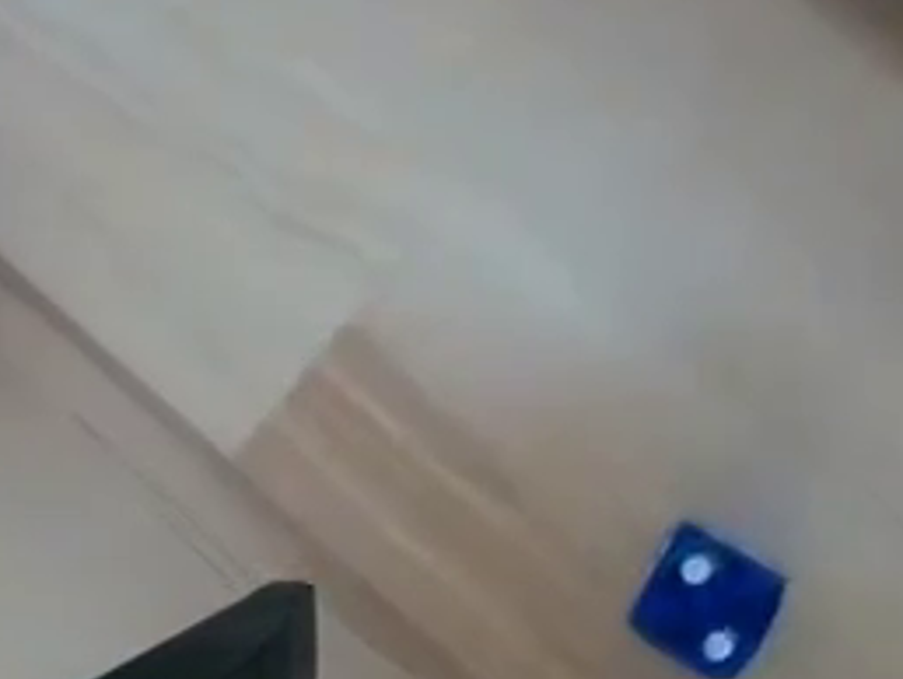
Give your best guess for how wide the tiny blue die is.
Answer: 1.4 centimeters
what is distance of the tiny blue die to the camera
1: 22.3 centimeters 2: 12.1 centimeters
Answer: 2: 12.1 centimeters
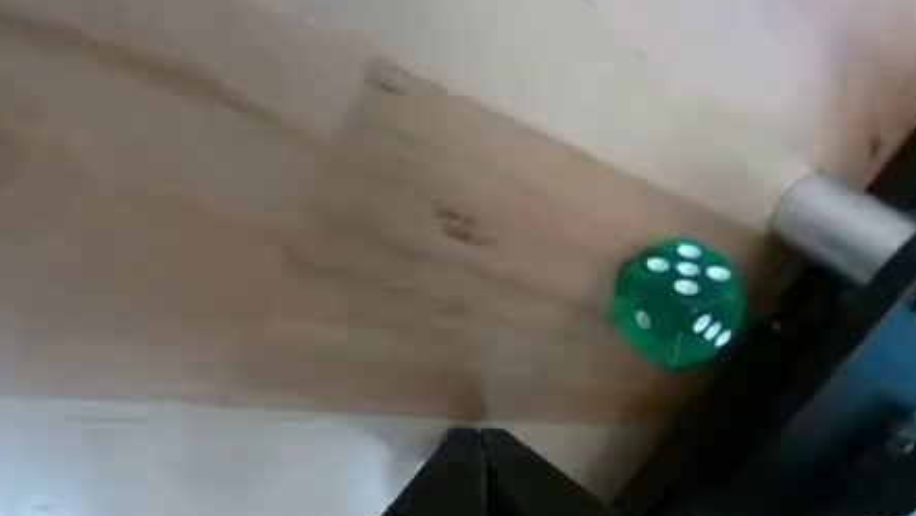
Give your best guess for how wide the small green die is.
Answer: 1.9 centimeters
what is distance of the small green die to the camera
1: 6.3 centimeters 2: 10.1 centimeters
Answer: 2: 10.1 centimeters
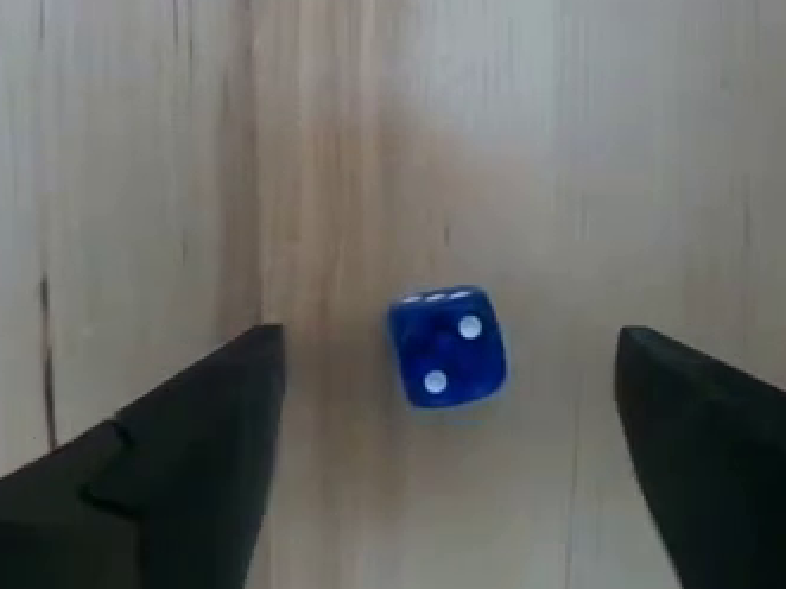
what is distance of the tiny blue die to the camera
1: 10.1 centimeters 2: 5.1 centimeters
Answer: 1: 10.1 centimeters
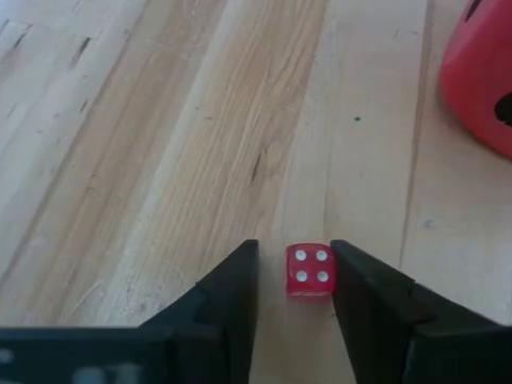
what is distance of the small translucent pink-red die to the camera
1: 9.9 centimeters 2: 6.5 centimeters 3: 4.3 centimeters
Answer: 1: 9.9 centimeters
